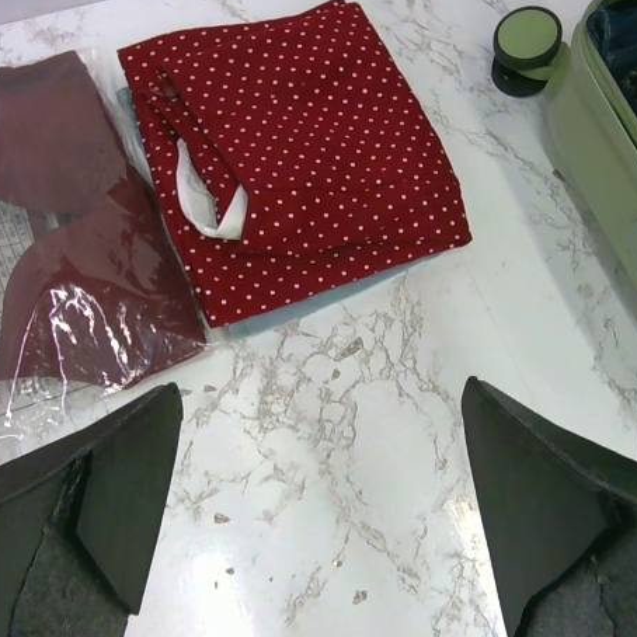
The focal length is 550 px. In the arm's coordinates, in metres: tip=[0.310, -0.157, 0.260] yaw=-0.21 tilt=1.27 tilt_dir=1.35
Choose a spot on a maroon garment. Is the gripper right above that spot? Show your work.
Maroon garment: pixel (98, 302)
Where the gripper would land: (316, 488)
Error right in the picture ≈ -0.154 m
Error up in the picture ≈ 0.123 m
Picture right, in the arm's axes = (cos(yaw), sin(yaw)) = (cos(-0.21), sin(-0.21)) = (0.978, -0.208)
Picture up, in the arm's axes = (-sin(yaw), cos(yaw)) = (0.208, 0.978)
Move = error right × picture right + error up × picture up = -0.154 × (0.978, -0.208) + 0.123 × (0.208, 0.978) = (-0.125, 0.152) m
Goal = tip + move = (0.310, -0.157) + (-0.125, 0.152) = (0.185, -0.005) m
Distance to move = √((-0.125)² + 0.152²) = 0.197 m
Lined up (within 0.02 m)? 0.197 ≥ 0.02, so no
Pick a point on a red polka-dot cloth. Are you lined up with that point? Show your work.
Red polka-dot cloth: pixel (298, 110)
Where the gripper would land: (316, 488)
Error right in the picture ≈ -0.015 m
Error up in the picture ≈ 0.271 m
Picture right, in the arm's axes = (cos(yaw), sin(yaw)) = (cos(-0.21), sin(-0.21)) = (0.978, -0.208)
Picture up, in the arm's axes = (-sin(yaw), cos(yaw)) = (0.208, 0.978)
Move = error right × picture right + error up × picture up = -0.015 × (0.978, -0.208) + 0.271 × (0.208, 0.978) = (0.042, 0.268) m
Goal = tip + move = (0.310, -0.157) + (0.042, 0.268) = (0.352, 0.111) m
Distance to move = √(0.042² + 0.268²) = 0.271 m
Lined up (within 0.02 m)? 0.271 ≥ 0.02, so no
